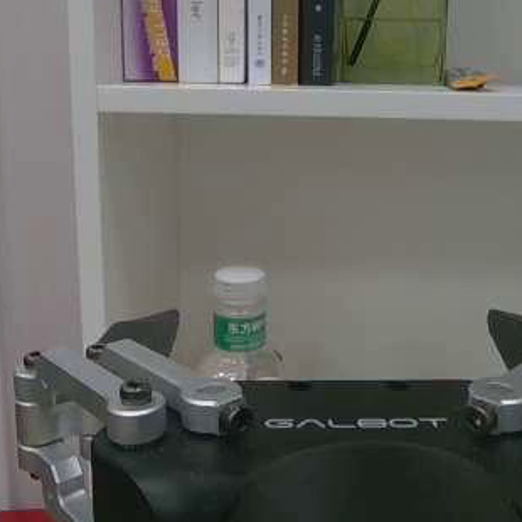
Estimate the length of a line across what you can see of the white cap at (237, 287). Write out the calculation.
Actual span ≈ 3.8 cm
Endpoints: (214, 287), (265, 287)
Span in the image = 265 − 214 = 51 px
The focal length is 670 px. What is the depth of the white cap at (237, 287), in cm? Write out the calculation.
Depth = focal length × actual span / span in the image = 670 × 3.8 / 51 = 49.9 cm
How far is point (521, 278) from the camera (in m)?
0.716
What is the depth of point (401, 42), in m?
0.553
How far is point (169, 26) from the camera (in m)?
0.505
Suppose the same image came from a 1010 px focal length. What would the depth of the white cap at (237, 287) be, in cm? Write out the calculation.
Depth = focal length × actual span / span in the image = 1010 × 3.8 / 51 = 75.3 cm
